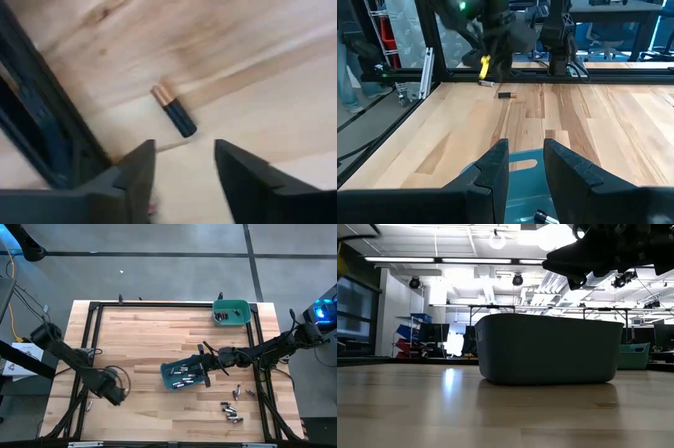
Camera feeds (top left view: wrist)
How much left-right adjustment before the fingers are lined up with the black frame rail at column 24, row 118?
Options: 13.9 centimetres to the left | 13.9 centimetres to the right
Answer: 13.9 centimetres to the left
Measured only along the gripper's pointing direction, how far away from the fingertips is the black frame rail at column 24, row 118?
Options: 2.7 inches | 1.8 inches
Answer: 2.7 inches
